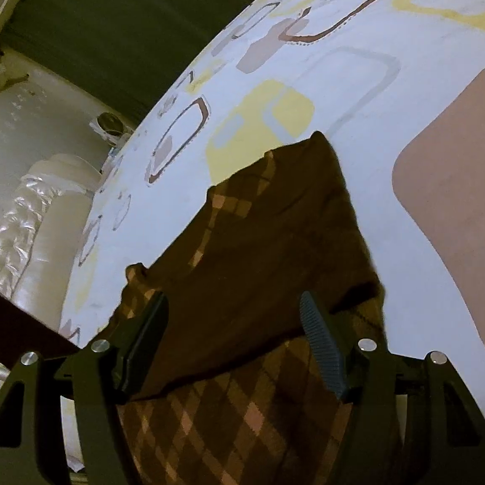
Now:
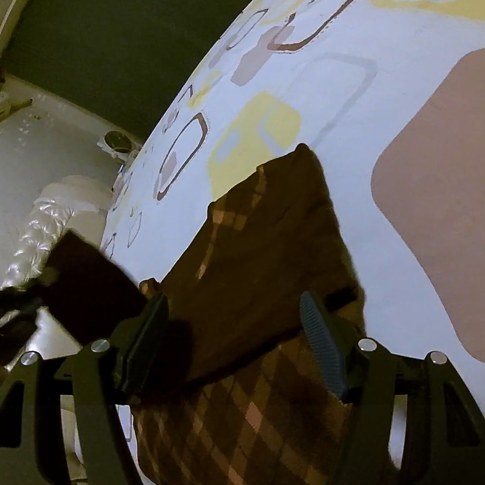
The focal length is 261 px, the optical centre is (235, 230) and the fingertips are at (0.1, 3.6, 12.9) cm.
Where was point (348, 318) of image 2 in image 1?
[366, 315]
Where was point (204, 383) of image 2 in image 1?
[194, 379]
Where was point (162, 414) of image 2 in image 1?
[146, 410]
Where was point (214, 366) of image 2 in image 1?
[209, 365]
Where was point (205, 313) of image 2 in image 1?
[199, 309]
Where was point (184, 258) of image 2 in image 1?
[177, 243]
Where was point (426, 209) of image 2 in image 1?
[450, 209]
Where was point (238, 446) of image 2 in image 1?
[234, 450]
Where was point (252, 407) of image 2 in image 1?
[253, 407]
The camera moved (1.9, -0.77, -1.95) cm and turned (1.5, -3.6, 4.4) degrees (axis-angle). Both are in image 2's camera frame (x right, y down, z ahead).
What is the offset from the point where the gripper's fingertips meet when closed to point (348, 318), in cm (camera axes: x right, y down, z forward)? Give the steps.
Same point in image 1: (366, 315)
Lens distortion: too large to triangulate
Depth ≈ 15.0 cm
Right of the camera ≈ 7.3 cm
Down from the camera ≈ 5.7 cm
From the fingertips = (right, down, depth) − fingertips = (7.3, 5.7, 15.0) − (0.1, 3.6, 12.9) = (7.2, 2.1, 2.1) cm
Between the fingers? no
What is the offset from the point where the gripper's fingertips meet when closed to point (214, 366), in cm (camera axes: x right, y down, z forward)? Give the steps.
Same point in image 1: (209, 365)
Lens distortion: large, but it has little effect on this depth
Corrected for the turn = (209, 365) rotated by (-1.5, 3.6, -4.4) degrees = (236, 374)
Shift in x = 236 − 214 = 22 px
Pixels from centre = 236 − 235 = 1 px
Depth = (focal length × move right − pixels from centre × move ahead) ÷ shift = (261 × 1.9 − 1 × (-1.95)) ÷ 22 = (495.9 − (-1.95)) ÷ 22 = 497.85 ÷ 22 = 22.6 cm
Right of the camera ≈ -2.0 cm
Down from the camera ≈ 13.1 cm
From the fingertips = (right, down, depth) − fingertips = (-2.0, 13.1, 22.6) − (0.1, 3.6, 12.9) = (-2.1, 9.5, 9.7) cm
Between the fingers? no
